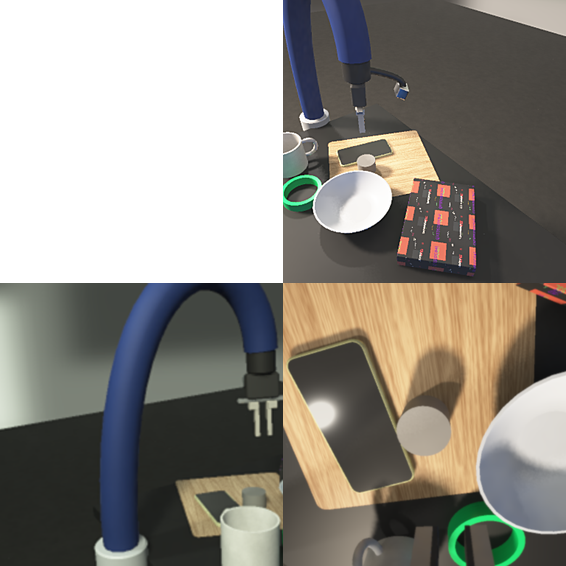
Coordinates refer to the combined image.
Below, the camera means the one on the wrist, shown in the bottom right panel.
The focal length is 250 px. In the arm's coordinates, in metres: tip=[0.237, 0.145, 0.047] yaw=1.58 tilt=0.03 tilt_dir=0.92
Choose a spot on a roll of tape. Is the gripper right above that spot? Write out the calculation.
Roll of tape: at (480, 514)
Spot straight below the gripper: (446, 430)
Gap right in the image ≈ 0.036 m
Gap up in the image ≈ -0.110 m
Image right, in the arm's axes = (cos(yaw), sin(yaw)) = (cos(1.58), sin(1.58)) = (-0.009, 1.000)
Image up, in the arm's axes = (-sin(yaw), cos(yaw)) = (-1.000, -0.009)
Move = gap right × image right + gap up × image up = 0.036 × (-0.009, 1.000) + (-0.110) × (-1.000, -0.009) = (0.110, 0.037) m
New position = tip + move = (0.237, 0.145) + (0.110, 0.037) = (0.347, 0.182) m
Length of the move = √(0.110² + 0.037²) = 0.116 m
Lined up (within 0.02 m)? 0.116 ≥ 0.02, so no
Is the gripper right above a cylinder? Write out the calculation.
Cylinder: at (424, 426)
Spot straight below the gripper: (446, 430)
Gap right in the image ≈ -0.018 m
Gap up in the image ≈ 0.005 m
Image right, in the arm's axes = (cos(yaw), sin(yaw)) = (cos(1.58), sin(1.58)) = (-0.009, 1.000)
Image up, in the arm's axes = (-sin(yaw), cos(yaw)) = (-1.000, -0.009)
Move = gap right × image right + gap up × image up = -0.018 × (-0.009, 1.000) + 0.005 × (-1.000, -0.009) = (-0.005, -0.018) m
New position = tip + move = (0.237, 0.145) + (-0.005, -0.018) = (0.232, 0.127) m
Length of the move = √((-0.005)² + (-0.018)²) = 0.019 m
Lined up (within 0.02 m)? 0.019 < 0.02, so yes
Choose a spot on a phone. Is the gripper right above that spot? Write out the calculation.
Phone: at (352, 414)
Spot straight below the gripper: (446, 430)
Gap right in the image ≈ -0.088 m
Gap up in the image ≈ 0.009 m
Image right, in the arm's axes = (cos(yaw), sin(yaw)) = (cos(1.58), sin(1.58)) = (-0.009, 1.000)
Image up, in the arm's axes = (-sin(yaw), cos(yaw)) = (-1.000, -0.009)
Move = gap right × image right + gap up × image up = -0.088 × (-0.009, 1.000) + 0.009 × (-1.000, -0.009) = (-0.008, -0.088) m
New position = tip + move = (0.237, 0.145) + (-0.008, -0.088) = (0.229, 0.057) m
Length of the move = √((-0.008)² + (-0.088)²) = 0.088 m
Lined up (within 0.02 m)? 0.088 ≥ 0.02, so no
